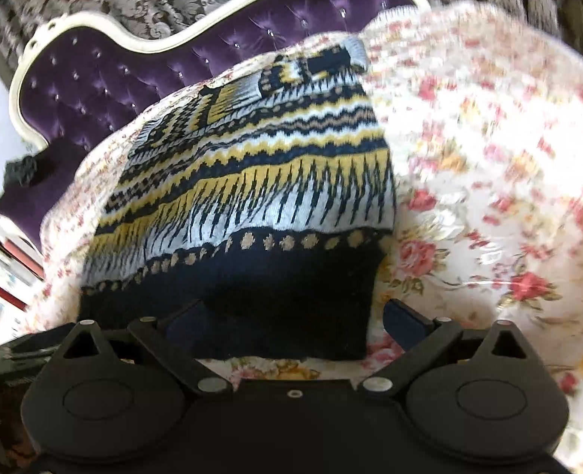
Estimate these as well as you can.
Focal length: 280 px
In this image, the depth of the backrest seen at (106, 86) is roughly 63.6 cm.
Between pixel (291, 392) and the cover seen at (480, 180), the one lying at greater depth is the cover seen at (480, 180).
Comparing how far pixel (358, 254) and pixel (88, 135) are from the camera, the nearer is pixel (358, 254).
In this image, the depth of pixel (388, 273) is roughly 16.0 cm.
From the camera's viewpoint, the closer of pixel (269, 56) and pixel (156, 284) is pixel (156, 284).
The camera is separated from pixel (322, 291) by 16.0 cm.
